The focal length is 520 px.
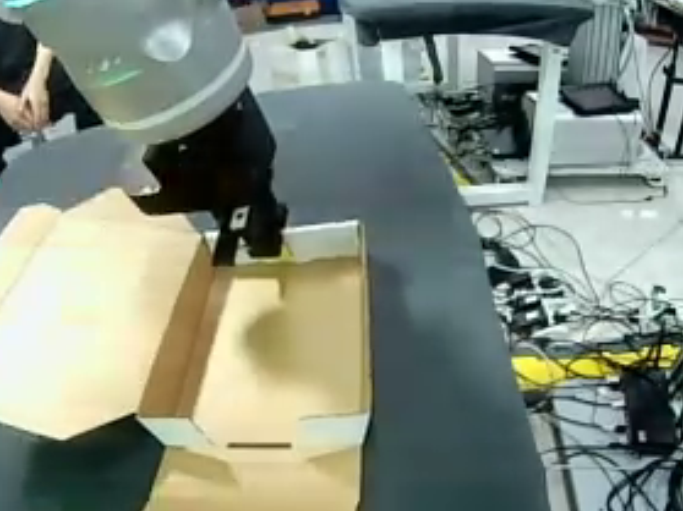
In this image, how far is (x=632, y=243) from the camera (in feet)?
5.341

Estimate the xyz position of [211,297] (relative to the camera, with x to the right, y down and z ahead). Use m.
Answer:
(-0.111, 0.034, 0.433)

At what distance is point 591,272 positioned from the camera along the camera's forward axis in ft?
4.987

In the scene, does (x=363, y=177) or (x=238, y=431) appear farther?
(x=363, y=177)

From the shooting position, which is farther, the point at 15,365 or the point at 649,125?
the point at 649,125

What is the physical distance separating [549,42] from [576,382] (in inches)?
36.94

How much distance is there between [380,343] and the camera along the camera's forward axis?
1.249 ft

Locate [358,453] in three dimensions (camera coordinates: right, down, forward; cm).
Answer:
(1.2, 12.3, 30.7)

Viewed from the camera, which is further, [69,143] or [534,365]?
[534,365]

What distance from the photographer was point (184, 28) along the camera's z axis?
0.233 metres

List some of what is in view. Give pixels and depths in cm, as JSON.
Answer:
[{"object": "box", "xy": [277, 353], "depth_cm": 37.9}]

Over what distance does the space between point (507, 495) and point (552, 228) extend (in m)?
1.564

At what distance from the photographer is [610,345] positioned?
4.097 feet

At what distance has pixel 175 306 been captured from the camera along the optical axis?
366 millimetres

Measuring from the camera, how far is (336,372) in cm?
36.0

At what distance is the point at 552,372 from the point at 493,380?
0.937 m

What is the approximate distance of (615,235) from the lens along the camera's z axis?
5.442 feet

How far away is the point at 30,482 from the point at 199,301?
199 mm
